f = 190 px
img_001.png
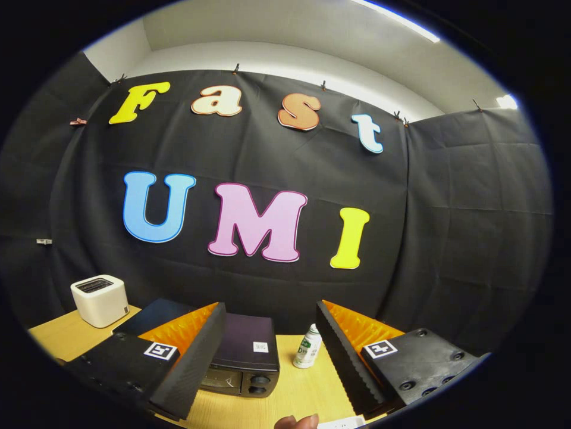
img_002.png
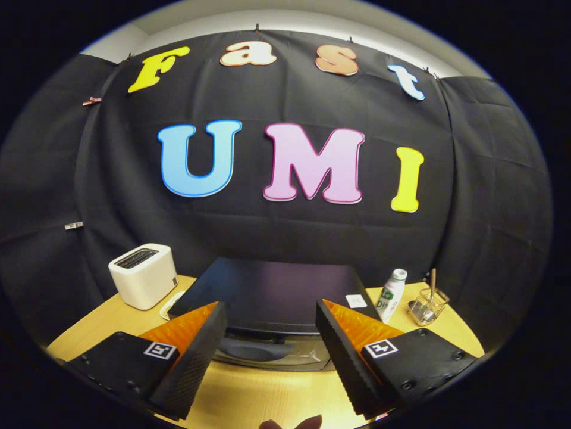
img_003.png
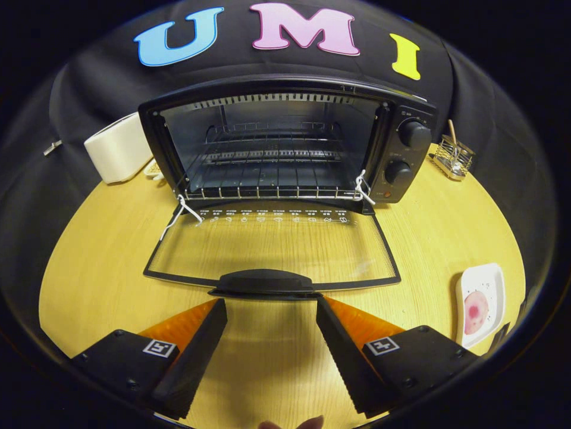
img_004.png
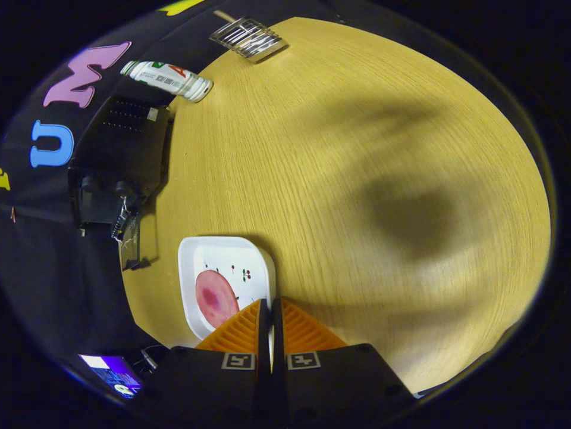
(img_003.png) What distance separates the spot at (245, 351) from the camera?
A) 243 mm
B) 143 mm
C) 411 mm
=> B
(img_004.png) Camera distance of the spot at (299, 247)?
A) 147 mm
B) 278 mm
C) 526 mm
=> A
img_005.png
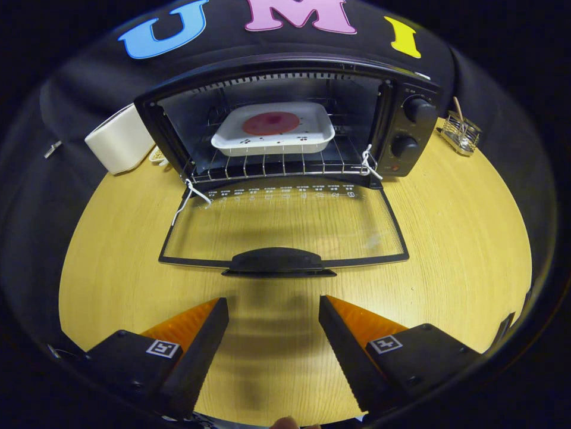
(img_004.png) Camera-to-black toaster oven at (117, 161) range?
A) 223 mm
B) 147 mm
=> A
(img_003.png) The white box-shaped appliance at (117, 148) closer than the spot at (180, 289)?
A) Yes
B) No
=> B
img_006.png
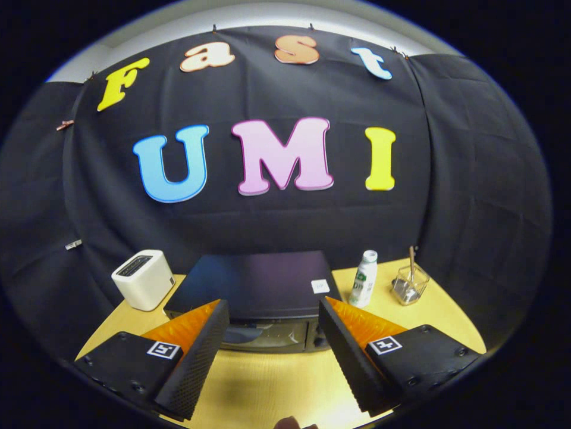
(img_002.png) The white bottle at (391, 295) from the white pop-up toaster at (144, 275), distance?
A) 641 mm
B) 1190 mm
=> A
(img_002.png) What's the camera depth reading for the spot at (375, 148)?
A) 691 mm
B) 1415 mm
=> A
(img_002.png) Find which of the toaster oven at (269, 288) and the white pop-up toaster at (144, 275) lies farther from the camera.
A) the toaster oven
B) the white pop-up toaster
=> B
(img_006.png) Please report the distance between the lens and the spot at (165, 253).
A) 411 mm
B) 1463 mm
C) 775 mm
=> C
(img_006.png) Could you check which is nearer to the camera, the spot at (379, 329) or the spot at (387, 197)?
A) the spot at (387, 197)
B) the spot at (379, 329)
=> B
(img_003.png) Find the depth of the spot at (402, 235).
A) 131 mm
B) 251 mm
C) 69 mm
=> B
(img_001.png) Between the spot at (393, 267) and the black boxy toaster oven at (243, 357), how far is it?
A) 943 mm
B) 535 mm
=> A
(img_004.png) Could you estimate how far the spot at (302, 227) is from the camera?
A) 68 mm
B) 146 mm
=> B
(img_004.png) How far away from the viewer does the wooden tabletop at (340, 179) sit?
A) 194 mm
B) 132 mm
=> B
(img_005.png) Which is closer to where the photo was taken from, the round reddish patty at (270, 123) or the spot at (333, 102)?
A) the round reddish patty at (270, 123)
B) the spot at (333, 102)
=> A
